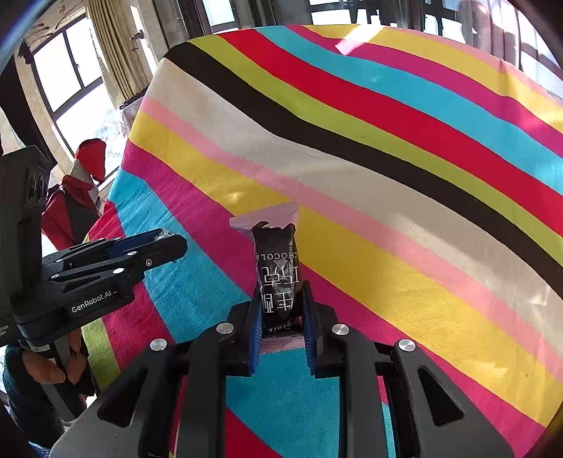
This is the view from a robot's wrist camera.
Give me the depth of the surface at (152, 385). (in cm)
4.5 cm
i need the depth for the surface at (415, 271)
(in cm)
13.5 cm
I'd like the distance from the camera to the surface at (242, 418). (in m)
0.095 m
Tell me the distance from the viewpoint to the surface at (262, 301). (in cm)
10.3 cm
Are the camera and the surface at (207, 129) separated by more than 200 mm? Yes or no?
yes
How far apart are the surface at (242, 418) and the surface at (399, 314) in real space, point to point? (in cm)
11.9 cm
